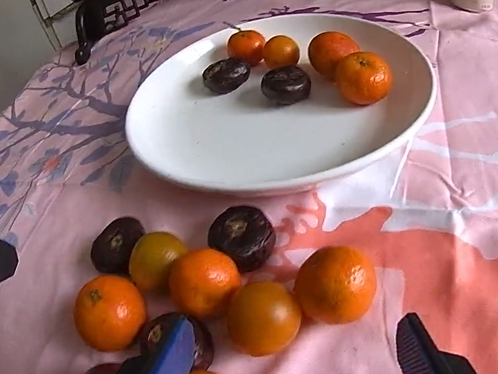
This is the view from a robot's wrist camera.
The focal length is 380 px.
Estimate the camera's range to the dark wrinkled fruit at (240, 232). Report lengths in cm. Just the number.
21.3
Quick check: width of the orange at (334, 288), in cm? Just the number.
3.9
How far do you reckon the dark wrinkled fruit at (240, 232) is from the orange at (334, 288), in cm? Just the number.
7.1
